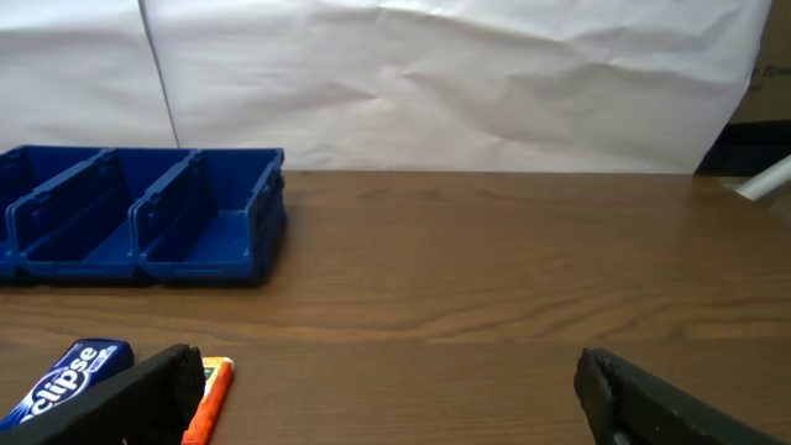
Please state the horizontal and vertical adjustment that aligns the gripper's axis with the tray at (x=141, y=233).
left: 0.219 m and down: 0.093 m

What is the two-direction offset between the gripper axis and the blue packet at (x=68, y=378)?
left: 0.206 m and down: 0.130 m

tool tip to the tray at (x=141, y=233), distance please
around 0.325 m

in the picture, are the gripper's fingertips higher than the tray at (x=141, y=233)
no

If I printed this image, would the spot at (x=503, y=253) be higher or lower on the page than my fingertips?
higher

